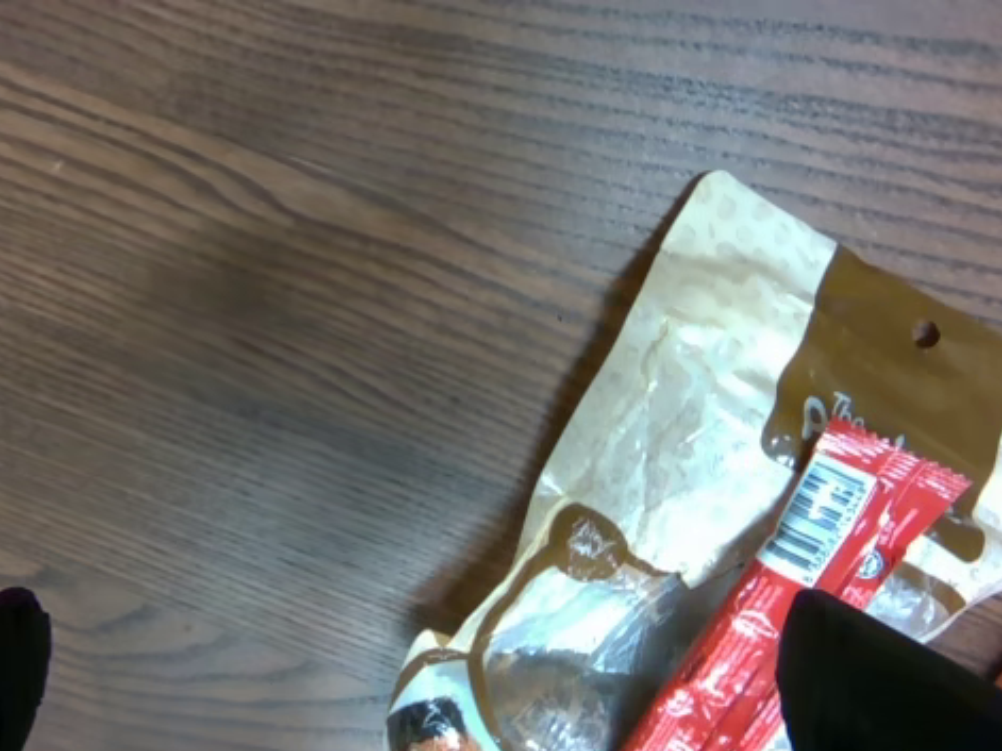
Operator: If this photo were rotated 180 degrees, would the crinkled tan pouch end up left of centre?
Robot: Yes
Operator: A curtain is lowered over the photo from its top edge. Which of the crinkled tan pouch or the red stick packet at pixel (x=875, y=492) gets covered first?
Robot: The crinkled tan pouch
